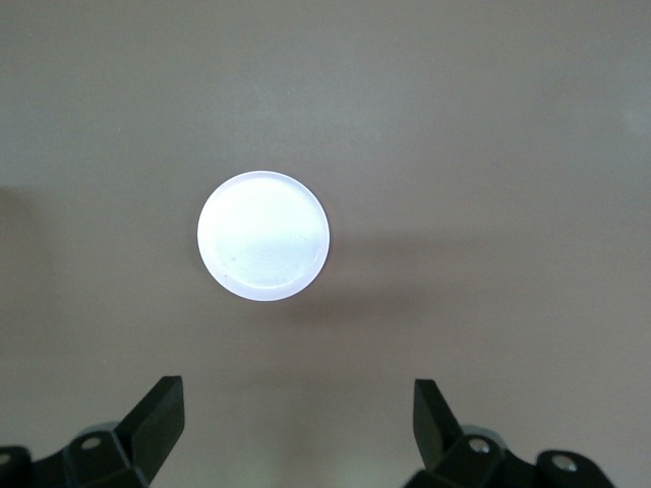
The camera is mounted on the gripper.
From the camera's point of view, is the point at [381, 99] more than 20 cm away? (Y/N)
Y
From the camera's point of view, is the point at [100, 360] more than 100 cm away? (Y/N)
N
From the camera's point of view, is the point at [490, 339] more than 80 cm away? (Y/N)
N
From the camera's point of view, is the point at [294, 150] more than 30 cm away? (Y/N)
Y
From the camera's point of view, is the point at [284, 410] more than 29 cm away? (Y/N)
Y
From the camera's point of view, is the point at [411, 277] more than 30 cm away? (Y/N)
Y
